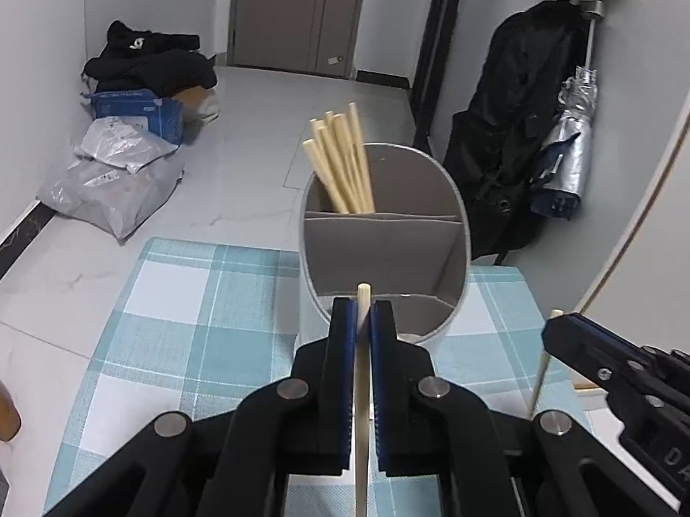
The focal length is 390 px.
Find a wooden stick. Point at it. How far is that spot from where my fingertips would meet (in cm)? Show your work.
Where the fingertips would meet: at (356, 319), depth ≈ 13.1 cm
Wooden stick: at (318, 160), depth ≈ 24.6 cm
Ahead = object depth − fingertip depth = 24.6 − 13.1 = 11.5 cm
Right of the fingertips ≈ -2.4 cm
Down from the fingertips ≈ -7.1 cm
Straight-line distance = √(ahead² + right² + down²) = √(11.5² + (-2.4)² + (-7.1)²) = 13.7 cm
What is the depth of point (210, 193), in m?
1.22
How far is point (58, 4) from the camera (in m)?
0.77
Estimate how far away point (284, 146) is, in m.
1.57
